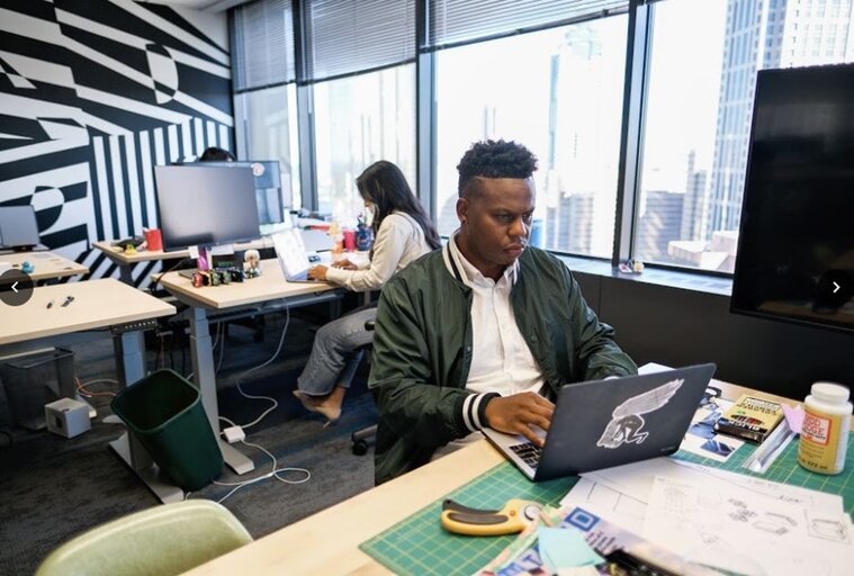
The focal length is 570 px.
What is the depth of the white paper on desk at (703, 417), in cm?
113.2
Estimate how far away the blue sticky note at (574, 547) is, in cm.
77.4
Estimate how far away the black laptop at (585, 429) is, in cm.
94.1
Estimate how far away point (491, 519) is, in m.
0.844
